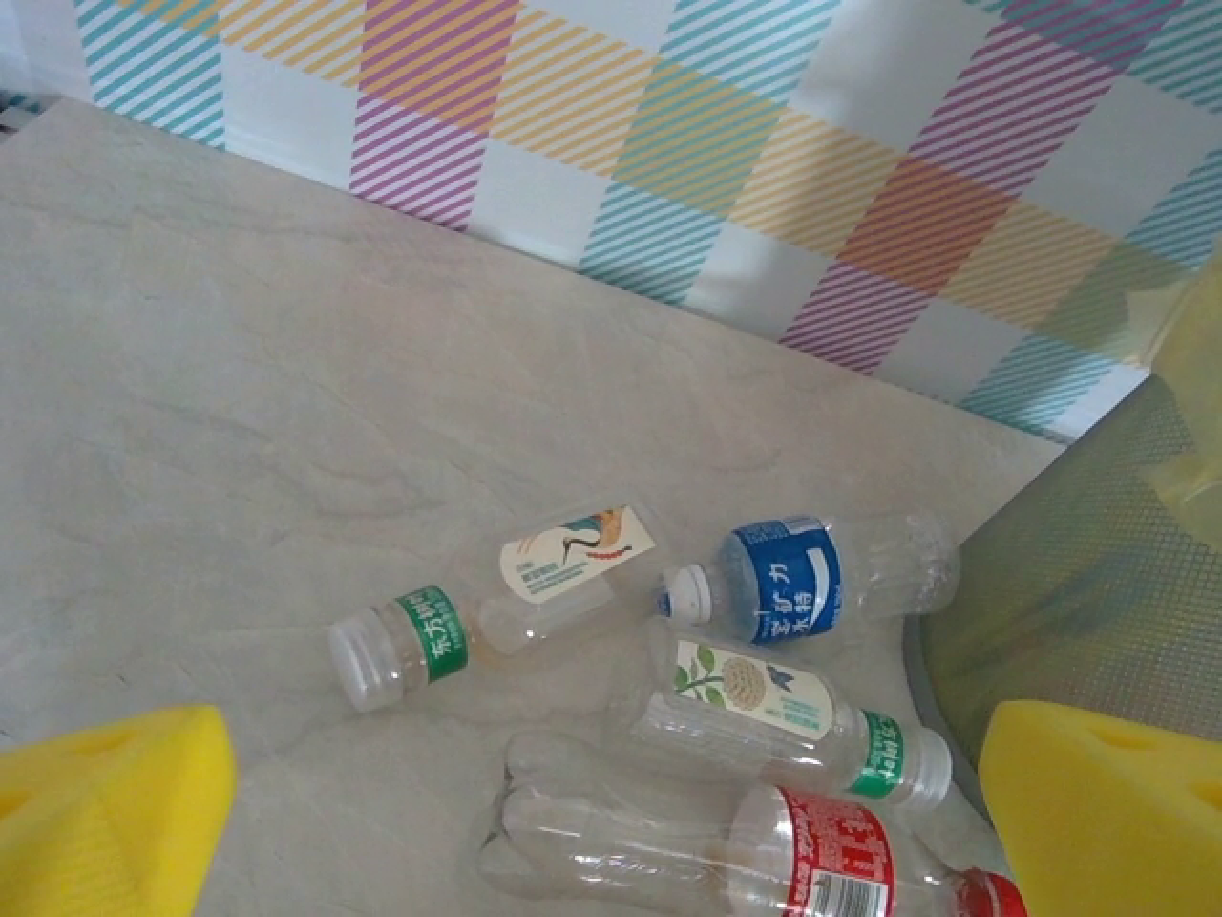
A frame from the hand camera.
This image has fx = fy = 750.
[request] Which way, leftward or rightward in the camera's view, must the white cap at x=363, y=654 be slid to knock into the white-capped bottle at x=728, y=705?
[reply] rightward
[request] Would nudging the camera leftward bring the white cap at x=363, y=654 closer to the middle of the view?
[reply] yes
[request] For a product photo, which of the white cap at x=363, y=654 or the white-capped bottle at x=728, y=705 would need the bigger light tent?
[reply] the white-capped bottle
